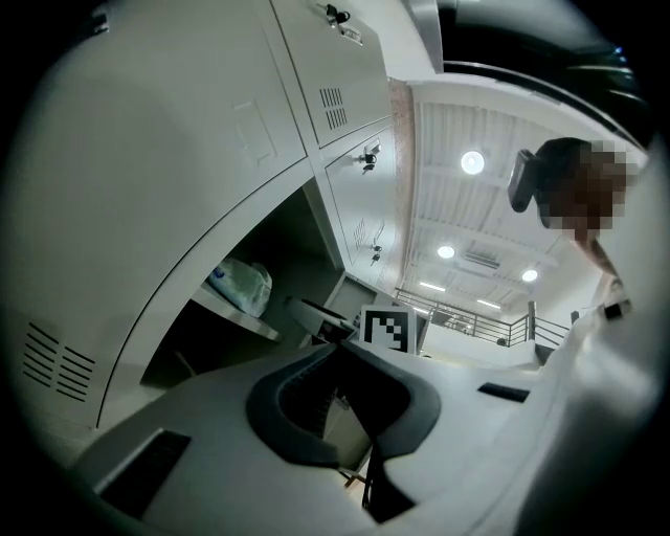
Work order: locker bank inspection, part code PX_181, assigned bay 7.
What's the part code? PX_181
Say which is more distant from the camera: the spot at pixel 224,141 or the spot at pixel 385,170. The spot at pixel 385,170.
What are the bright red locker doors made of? The locker doors aren't red; they're white or light grey, and their material isn't certain from the photo.
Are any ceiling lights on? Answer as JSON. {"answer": "yes"}
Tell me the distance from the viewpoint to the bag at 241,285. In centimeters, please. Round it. About 29 cm.
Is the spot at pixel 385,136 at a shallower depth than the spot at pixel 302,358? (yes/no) No.
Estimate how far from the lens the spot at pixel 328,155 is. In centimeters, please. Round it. About 22 cm.
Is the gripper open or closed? It looks open.
